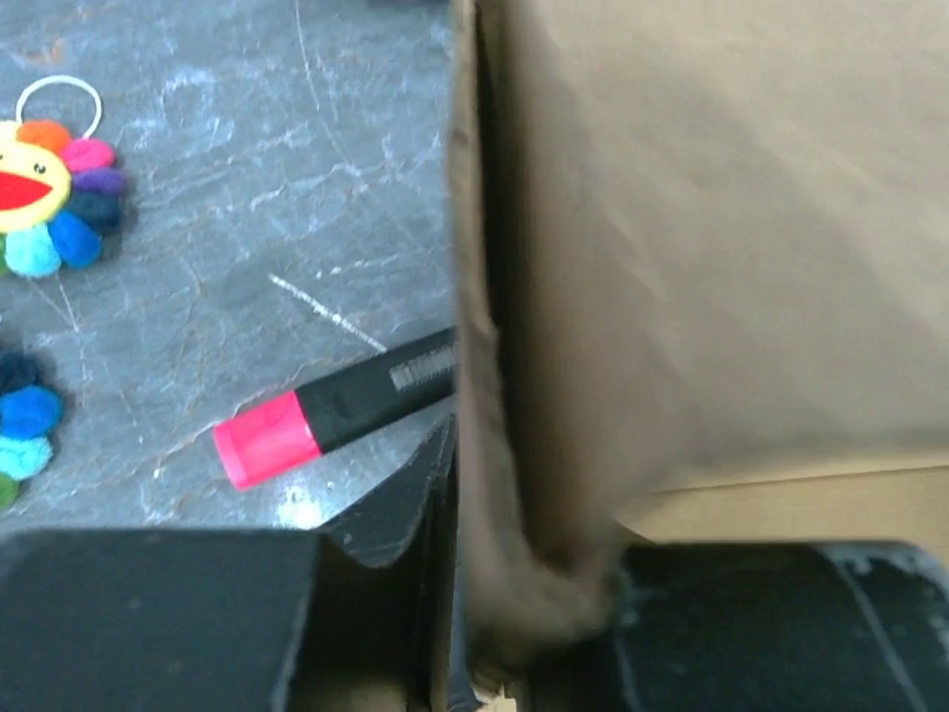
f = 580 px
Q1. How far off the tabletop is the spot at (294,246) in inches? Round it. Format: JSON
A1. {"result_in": 0}

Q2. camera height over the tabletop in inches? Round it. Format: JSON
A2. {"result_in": 9}

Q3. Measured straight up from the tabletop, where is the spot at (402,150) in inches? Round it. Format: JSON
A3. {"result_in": 0}

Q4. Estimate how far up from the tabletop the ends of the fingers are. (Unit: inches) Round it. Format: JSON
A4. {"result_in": 3}

